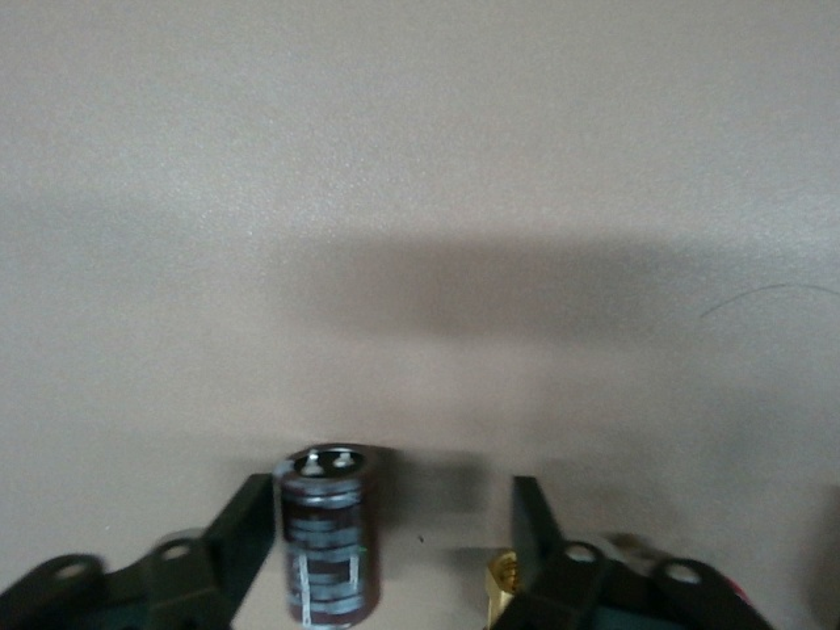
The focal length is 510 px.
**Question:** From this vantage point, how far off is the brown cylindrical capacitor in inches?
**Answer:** 5.4 inches from the camera.

